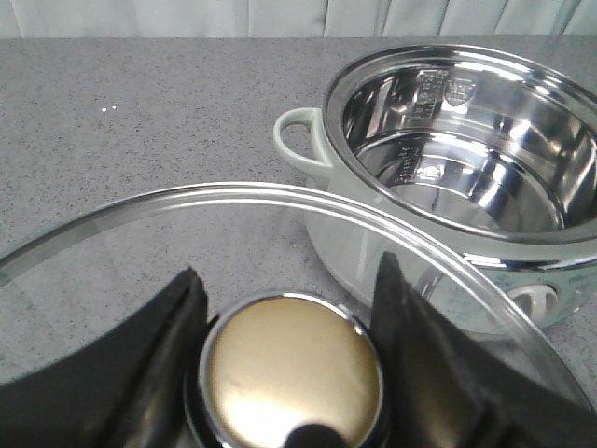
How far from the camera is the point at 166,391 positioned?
8.8 cm

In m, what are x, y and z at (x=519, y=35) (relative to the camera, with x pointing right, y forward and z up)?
(0.361, 0.758, 0.276)

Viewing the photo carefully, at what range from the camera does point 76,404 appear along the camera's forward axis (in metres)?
0.064

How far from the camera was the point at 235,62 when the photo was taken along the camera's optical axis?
25.31 inches

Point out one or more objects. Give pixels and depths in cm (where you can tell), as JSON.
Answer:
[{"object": "glass lid", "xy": [234, 200]}, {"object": "pot", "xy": [448, 150], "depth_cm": 45.2}]

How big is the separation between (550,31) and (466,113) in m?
0.466

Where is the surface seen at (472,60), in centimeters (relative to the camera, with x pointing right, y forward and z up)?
(15.6, 41.5, 12.9)

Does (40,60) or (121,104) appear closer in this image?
(121,104)

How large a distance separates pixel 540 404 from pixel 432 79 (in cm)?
38.9

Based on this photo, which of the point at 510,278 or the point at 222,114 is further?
the point at 222,114

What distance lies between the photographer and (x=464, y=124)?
1.455 feet

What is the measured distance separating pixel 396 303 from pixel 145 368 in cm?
5.8

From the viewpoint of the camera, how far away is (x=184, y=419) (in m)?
0.099

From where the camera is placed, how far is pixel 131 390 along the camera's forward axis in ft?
0.239

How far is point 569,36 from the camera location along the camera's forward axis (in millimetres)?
766

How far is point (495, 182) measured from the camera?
0.440m

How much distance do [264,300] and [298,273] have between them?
0.951 ft

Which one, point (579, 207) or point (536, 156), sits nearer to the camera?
point (579, 207)
